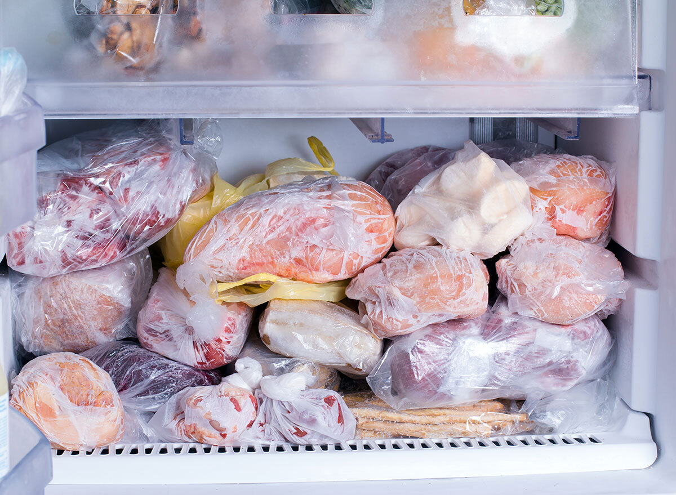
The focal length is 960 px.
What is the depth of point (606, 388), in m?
0.928
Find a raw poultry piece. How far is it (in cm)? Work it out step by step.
Position in the image: (297, 233)
Opposite edges: (188, 248), (392, 219)
Size in the image = √((392 - 188)² + (248 - 219)²) = 206 px
Real size ≈ 19.3 cm
Distance from the camera = focal length × real size / size in the image = 960 × 19.3 / 206 = 89.9 cm
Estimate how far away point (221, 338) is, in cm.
91.2
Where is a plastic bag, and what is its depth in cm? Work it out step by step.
Position in the image: (489, 360)
Opposite edges: (367, 379), (610, 346)
Size in the image = √((610 - 367)² + (379 - 346)²) = 245 px
Real size ≈ 23.2 cm
Distance from the camera = focal length × real size / size in the image = 960 × 23.2 / 245 = 90.9 cm
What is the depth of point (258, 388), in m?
0.891
